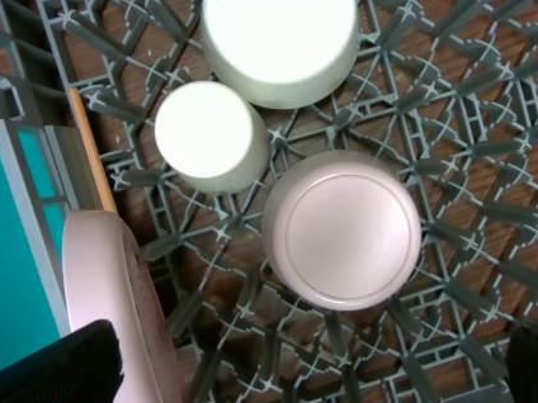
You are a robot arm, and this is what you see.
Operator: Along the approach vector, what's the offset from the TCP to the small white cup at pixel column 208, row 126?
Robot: 0.162 m
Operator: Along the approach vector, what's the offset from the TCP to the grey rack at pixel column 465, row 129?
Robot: 0.267 m
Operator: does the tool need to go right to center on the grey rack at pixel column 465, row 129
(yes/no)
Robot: Yes
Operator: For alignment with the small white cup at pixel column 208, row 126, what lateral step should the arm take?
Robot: Left 0.062 m
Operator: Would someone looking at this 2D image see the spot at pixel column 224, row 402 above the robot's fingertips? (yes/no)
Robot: No
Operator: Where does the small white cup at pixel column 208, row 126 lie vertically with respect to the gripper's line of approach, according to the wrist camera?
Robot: Up 0.007 m
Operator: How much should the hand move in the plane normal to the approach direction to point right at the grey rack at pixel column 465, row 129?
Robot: Right 0.126 m; down 0.024 m
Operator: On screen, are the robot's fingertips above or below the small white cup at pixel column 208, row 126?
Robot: Below
